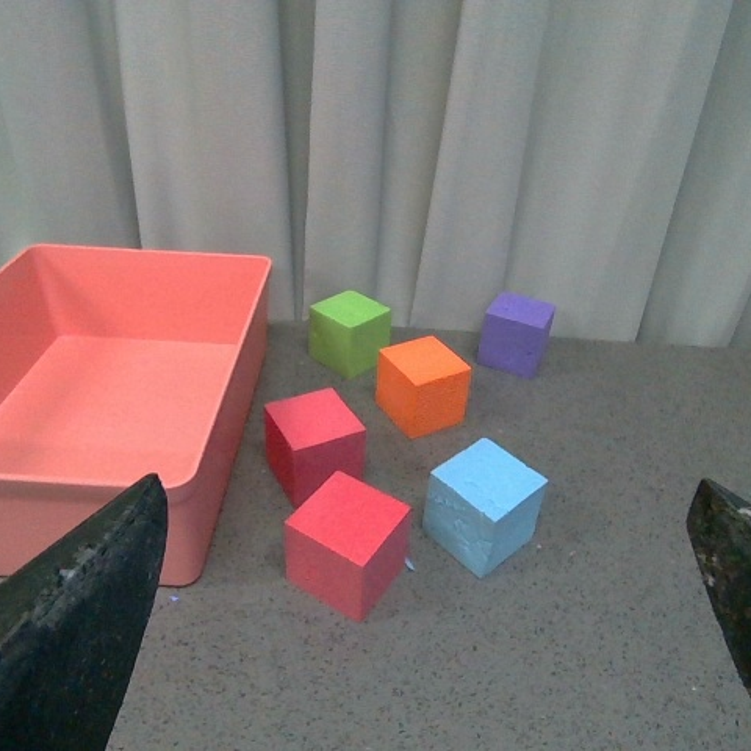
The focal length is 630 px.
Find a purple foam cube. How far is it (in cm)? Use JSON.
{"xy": [517, 321], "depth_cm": 63.1}
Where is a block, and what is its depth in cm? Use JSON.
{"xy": [346, 535], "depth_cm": 38.2}
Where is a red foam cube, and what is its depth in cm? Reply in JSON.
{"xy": [315, 437], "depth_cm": 45.6}
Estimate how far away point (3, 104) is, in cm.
58.9
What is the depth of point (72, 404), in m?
0.569
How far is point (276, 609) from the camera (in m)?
0.403
